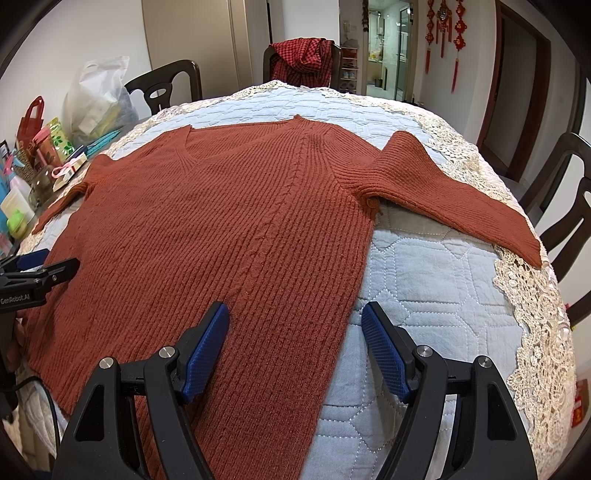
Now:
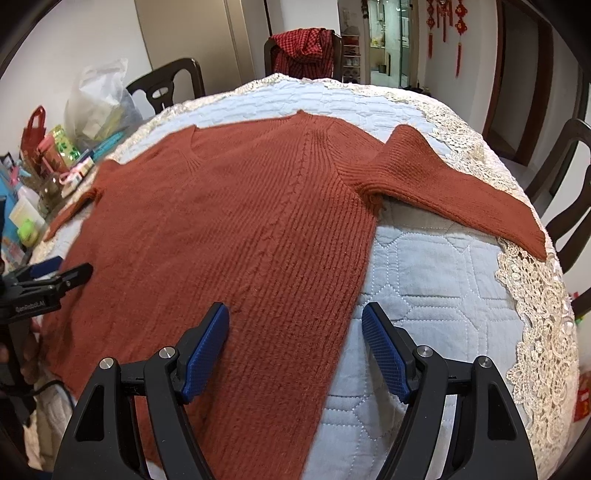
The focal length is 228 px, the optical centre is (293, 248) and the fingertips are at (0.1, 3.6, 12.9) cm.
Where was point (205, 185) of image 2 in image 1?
[197, 184]
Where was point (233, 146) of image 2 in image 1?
[229, 147]
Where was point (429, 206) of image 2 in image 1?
[426, 211]
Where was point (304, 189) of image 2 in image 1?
[299, 191]
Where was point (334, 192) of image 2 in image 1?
[330, 195]
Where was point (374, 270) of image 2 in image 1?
[371, 274]
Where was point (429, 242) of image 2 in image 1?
[426, 247]
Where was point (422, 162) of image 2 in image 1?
[420, 169]
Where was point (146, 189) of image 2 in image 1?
[138, 186]
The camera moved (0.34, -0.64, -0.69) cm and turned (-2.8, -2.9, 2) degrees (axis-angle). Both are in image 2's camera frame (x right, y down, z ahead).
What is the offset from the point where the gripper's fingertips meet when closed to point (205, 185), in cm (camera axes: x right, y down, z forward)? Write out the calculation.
Same point in image 1: (197, 184)
Lens distortion: small
With the camera's turn undone = (197, 184) rotated by (2.8, 2.9, -2) degrees = (207, 176)
Parallax in y = 176 − 185 = -9 px, too small to triangulate
Depth ≈ 20.3 cm
Right of the camera ≈ -8.5 cm
Down from the camera ≈ -6.0 cm
From the fingertips = (right, down, depth) − fingertips = (-8.5, -6.0, 20.3) − (0.1, 3.6, 12.9) = (-8.6, -9.6, 7.4) cm
Is that point where the fingertips would close? no
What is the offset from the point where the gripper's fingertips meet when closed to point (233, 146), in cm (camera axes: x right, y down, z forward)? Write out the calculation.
Same point in image 1: (229, 147)
Lens distortion: too large to triangulate
Depth ≈ 25.0 cm
Right of the camera ≈ -7.2 cm
Down from the camera ≈ -12.3 cm
From the fingertips = (right, down, depth) − fingertips = (-7.2, -12.3, 25.0) − (0.1, 3.6, 12.9) = (-7.3, -15.9, 12.1) cm
Is that point where the fingertips would close? no
